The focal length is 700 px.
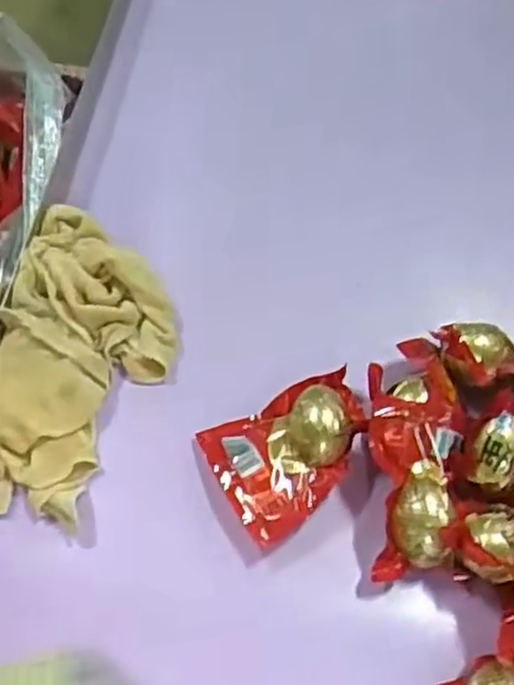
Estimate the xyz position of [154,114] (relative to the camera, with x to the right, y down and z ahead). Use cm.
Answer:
(-13.5, -30.1, 92.3)

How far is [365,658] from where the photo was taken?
0.459 meters

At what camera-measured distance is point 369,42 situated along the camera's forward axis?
845 millimetres

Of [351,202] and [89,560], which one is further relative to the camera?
[351,202]

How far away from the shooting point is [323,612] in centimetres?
46.6

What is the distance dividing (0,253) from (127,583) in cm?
28.1

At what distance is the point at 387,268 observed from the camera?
3.570ft

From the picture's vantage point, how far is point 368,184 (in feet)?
3.330

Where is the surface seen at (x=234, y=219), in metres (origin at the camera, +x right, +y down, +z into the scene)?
(-0.034, -0.184, 1.050)

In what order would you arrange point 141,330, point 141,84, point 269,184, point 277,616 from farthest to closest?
1. point 269,184
2. point 141,84
3. point 141,330
4. point 277,616

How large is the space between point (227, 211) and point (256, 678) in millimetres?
714

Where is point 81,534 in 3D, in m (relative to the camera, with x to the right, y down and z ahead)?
(-0.119, 0.130, 0.482)

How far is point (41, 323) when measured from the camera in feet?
1.705

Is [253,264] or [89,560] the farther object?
[253,264]

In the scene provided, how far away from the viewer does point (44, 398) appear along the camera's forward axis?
19.64 inches

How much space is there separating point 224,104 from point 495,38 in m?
0.345

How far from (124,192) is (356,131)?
13.37 inches

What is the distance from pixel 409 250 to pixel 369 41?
1.091ft

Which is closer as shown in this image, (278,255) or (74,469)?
(74,469)

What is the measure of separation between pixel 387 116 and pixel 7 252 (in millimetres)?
568

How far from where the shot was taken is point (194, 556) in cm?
47.7

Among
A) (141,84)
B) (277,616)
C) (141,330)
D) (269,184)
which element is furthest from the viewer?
(269,184)

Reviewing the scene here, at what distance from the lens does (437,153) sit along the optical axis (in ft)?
3.176
